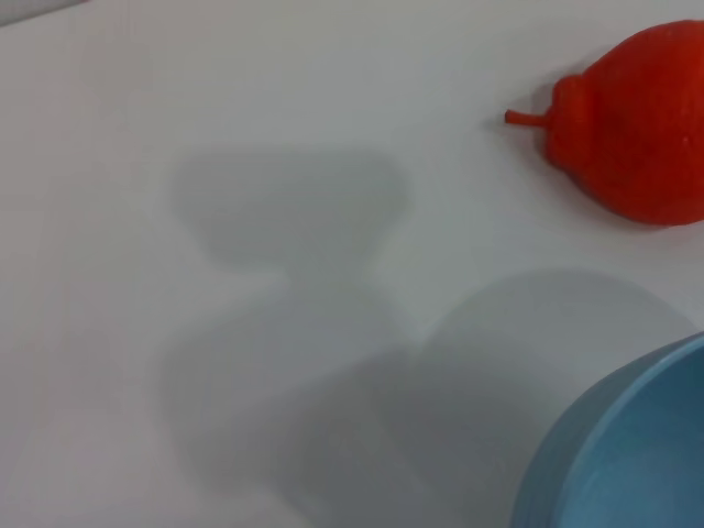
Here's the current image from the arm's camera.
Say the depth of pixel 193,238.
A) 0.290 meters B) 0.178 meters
A

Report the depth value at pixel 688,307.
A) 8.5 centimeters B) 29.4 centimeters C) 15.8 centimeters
B

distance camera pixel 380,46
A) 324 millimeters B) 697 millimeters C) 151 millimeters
A

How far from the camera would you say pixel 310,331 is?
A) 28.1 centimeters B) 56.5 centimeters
A

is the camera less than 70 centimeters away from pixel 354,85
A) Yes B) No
A

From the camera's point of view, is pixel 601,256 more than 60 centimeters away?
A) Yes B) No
B

